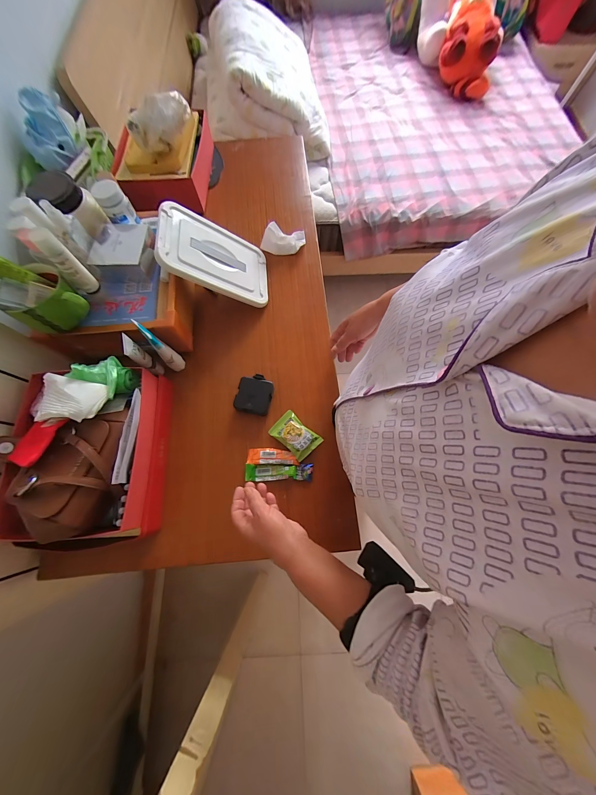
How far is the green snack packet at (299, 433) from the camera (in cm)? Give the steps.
Endpoints: (278, 419), (312, 452)
Real span ≈ 9.4 cm
Span in pixels = sqrt((312 - 278)^2 + (452 - 419)^2) = 47 px
Focal length ≈ 270 px
Distance = focal length * real span / span in pixels = 270 * 9.4 / 47 = 54.0 cm
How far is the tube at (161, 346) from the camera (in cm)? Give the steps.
Endpoints: (131, 321), (185, 364)
Real span ≈ 13.9 cm
Span in pixels = sqrt((185 - 131)^2 + (364 - 321)^2) = 69 px
Distance = focal length * real span / span in pixels = 270 * 13.9 / 69 = 54.4 cm
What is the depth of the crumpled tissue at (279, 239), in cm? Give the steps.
Endpoints: (264, 232), (305, 245)
Real span ≈ 11.0 cm
Span in pixels = sqrt((305 - 264)^2 + (245 - 232)^2) = 43 px
Distance = focal length * real span / span in pixels = 270 * 11.0 / 43 = 69.1 cm
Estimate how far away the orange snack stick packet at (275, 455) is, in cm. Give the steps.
Endpoints: (246, 460), (297, 461)
Real span ≈ 10.3 cm
Span in pixels = sqrt((297 - 246)^2 + (461 - 460)^2) = 51 px
Distance = focal length * real span / span in pixels = 270 * 10.3 / 51 = 54.5 cm
